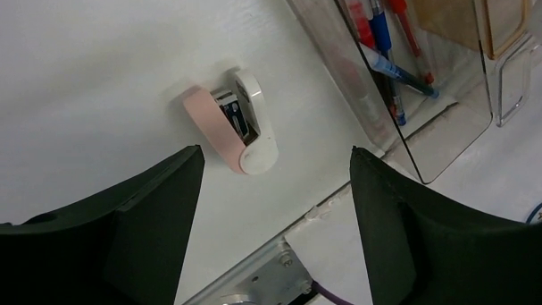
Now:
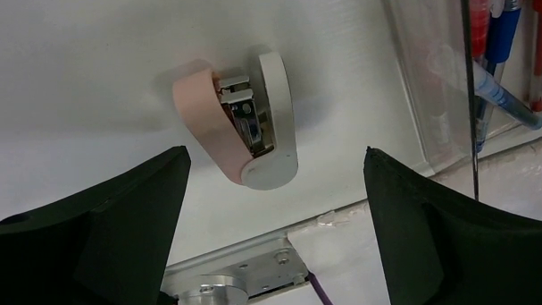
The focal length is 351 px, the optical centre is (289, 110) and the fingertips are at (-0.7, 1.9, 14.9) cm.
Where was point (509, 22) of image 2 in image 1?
[381, 22]
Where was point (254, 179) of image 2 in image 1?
[250, 164]
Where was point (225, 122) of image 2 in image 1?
[223, 118]
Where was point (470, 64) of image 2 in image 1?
[360, 50]
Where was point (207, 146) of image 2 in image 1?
[214, 140]
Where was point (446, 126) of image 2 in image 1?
[373, 105]
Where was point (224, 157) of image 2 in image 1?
[226, 150]
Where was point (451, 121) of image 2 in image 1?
[374, 100]
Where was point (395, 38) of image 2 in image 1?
[318, 50]
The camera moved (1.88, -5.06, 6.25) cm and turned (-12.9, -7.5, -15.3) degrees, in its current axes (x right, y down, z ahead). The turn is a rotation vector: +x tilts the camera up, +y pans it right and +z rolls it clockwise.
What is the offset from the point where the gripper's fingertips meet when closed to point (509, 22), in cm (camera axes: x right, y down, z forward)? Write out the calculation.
In image 1: (381, 22)
Lens distortion: small
With the camera's turn undone = (381, 22) rotated by (12.9, 7.5, 15.3) degrees = (476, -36)
Shift in y = -36 − 22 = -58 px
Pixels from centre = -36 − 110 = -146 px
Depth = (focal length × move down − pixels from centre × move ahead) / shift = (351 × (-5.06) − (-146) × 6.25) / (-58) = (-1776.06 − (-912.5)) / (-58) = -863.56 / (-58) = 14.9 cm
Right of the camera = (x − centre x) × depth / focal length = (509 − 289) × 14.9 / 351 = 9.3 cm
Down from the camera = (y − centre y) × depth / focal length = (22 − 110) × 14.9 / 351 = -3.7 cm
Offset = (right, down, depth) − fingertips = (9.3, -3.7, 14.9) − (-0.7, 1.9, 14.9) = (10.0, -5.6, 0.0) cm
Between the fingers? no
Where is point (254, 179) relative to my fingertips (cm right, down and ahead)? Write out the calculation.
In image 1: (250, 164)
Lens distortion: small
With the camera's turn undone = (250, 164) rotated by (12.9, 7.5, 15.3) degrees = (294, 79)
Shift in y = 79 − 179 = -100 px
Pixels from centre = 79 − 110 = -31 px
Depth = (focal length × move down − pixels from centre × move ahead) / shift = (351 × (-5.06) − (-31) × 6.25) / (-100) = (-1776.06 − (-193.75)) / (-100) = -1582.31 / (-100) = 15.8 cm
Right of the camera = (x − centre x) × depth / focal length = (254 − 289) × 15.8 / 351 = -1.6 cm
Down from the camera = (y − centre y) × depth / focal length = (179 − 110) × 15.8 / 351 = 3.1 cm
Offset = (right, down, depth) − fingertips = (-1.6, 3.1, 15.8) − (-0.7, 1.9, 14.9) = (-0.9, 1.2, 0.9) cm
Between the fingers? maybe
